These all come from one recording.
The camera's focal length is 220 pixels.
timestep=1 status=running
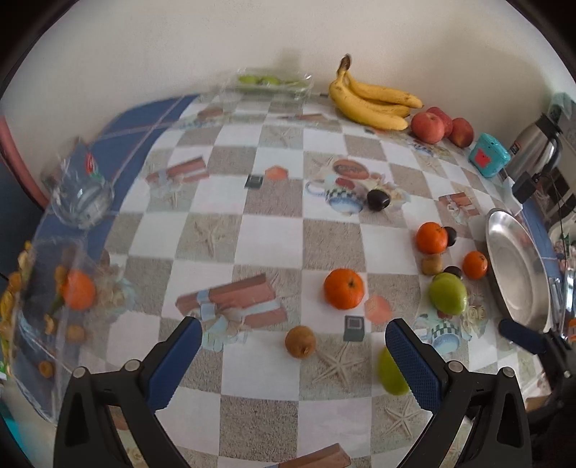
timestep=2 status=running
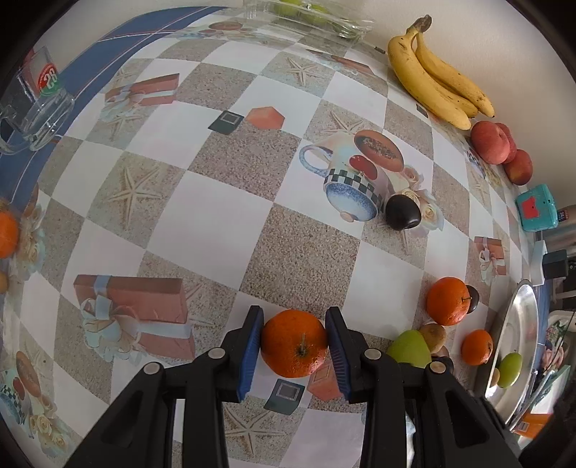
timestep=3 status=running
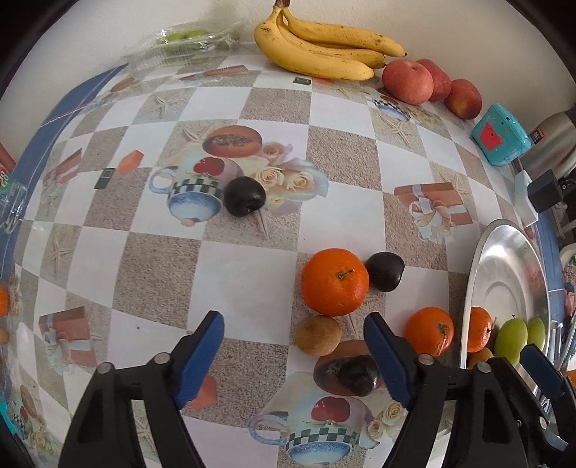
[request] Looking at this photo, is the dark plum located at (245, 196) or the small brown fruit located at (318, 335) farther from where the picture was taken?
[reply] the dark plum
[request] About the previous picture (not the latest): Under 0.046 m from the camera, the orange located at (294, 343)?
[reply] no
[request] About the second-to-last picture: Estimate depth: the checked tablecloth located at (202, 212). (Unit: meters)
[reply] 0.130 m
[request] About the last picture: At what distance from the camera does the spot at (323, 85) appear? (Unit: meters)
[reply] 0.205 m
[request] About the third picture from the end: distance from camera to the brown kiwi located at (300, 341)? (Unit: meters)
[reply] 0.159 m
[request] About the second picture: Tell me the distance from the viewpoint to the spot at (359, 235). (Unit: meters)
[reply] 0.151 m
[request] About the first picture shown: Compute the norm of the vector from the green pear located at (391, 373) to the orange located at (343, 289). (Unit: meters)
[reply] 0.081 m
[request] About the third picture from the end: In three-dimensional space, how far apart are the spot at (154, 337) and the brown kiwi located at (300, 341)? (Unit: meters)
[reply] 0.136 m
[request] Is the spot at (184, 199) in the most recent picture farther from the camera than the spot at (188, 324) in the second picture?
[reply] yes
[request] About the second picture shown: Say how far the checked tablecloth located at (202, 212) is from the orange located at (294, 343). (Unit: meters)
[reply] 0.095 m
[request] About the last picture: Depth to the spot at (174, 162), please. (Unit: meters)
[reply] 0.158 m
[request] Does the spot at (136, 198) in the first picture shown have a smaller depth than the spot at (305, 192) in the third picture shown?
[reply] no
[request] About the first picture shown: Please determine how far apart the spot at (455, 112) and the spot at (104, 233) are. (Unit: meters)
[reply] 0.788 m
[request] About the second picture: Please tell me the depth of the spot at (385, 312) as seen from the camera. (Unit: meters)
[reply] 0.145 m
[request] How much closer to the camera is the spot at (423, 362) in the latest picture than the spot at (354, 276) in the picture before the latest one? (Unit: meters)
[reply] 0.078 m
